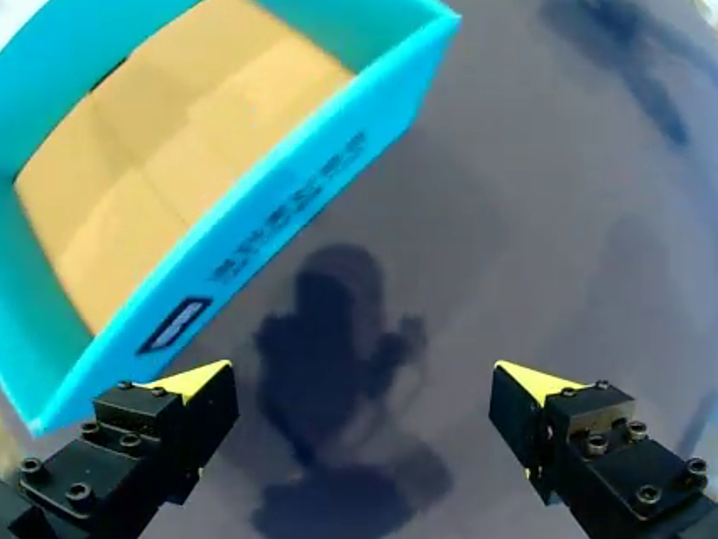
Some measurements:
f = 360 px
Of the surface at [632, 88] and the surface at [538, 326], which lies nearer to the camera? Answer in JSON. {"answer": "surface at [538, 326]"}
